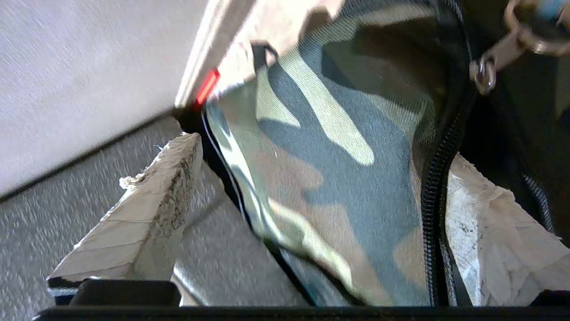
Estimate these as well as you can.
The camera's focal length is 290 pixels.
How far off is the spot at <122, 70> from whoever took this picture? roughly 399 mm
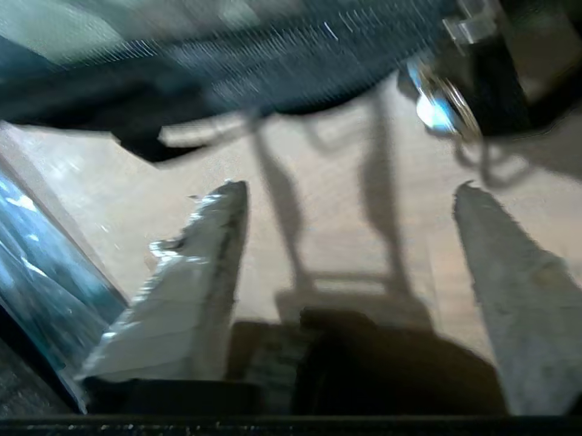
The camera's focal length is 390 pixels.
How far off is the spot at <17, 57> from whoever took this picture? roughly 119 mm
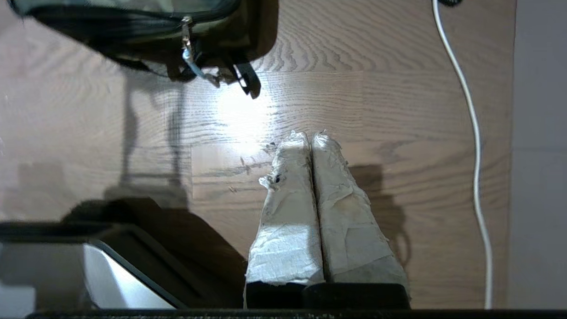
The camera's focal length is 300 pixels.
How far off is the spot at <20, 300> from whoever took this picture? roughly 349 mm
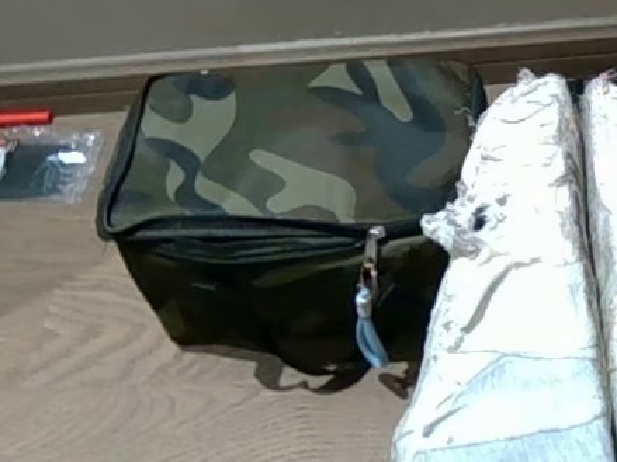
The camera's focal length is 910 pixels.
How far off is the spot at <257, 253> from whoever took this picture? roughly 746 mm
